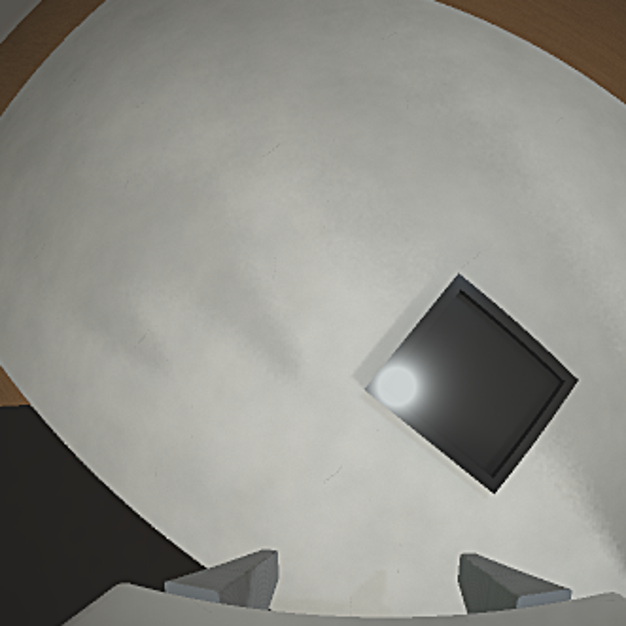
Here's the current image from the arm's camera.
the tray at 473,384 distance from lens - 215 mm
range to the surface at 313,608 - 205 mm
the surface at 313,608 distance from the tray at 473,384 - 191 mm
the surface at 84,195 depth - 303 mm
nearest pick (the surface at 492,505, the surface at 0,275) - the surface at 492,505
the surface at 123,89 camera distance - 327 mm
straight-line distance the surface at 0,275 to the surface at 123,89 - 224 mm
